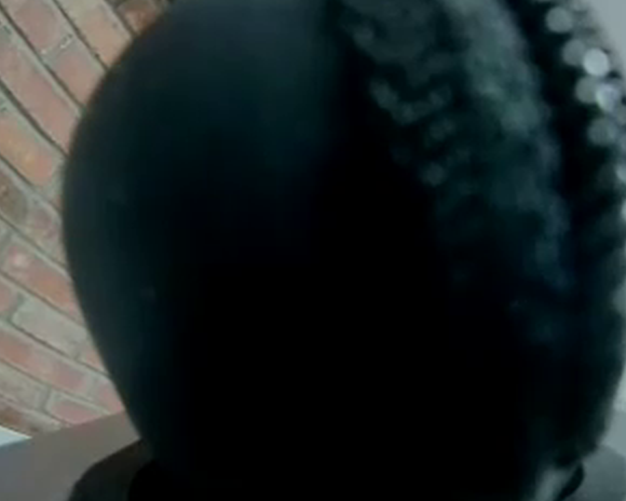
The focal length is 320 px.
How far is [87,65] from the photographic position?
1.138 ft

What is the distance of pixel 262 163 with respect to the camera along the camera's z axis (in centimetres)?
5.9

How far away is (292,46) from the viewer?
55mm

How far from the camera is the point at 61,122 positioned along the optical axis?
0.354m

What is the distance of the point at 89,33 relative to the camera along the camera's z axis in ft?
1.089

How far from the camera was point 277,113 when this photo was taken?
0.057 metres
